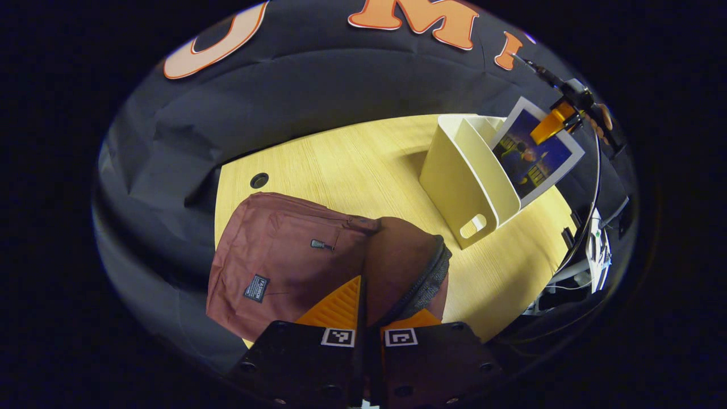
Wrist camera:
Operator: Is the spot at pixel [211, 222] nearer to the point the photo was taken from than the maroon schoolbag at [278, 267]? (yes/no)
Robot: no
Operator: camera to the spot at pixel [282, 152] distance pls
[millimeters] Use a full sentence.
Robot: From where the picture was taken, the spot at pixel [282, 152] is about 488 mm away.
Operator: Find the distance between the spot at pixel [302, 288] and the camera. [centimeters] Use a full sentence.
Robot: The camera is separated from the spot at pixel [302, 288] by 24.1 cm.
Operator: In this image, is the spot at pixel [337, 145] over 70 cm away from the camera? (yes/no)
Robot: no
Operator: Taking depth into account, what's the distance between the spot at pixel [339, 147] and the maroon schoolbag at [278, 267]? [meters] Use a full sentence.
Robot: The maroon schoolbag at [278, 267] lies at a distance from the spot at pixel [339, 147] of about 0.401 m.
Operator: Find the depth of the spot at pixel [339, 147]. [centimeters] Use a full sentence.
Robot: The spot at pixel [339, 147] has a depth from the camera of 50.0 cm.
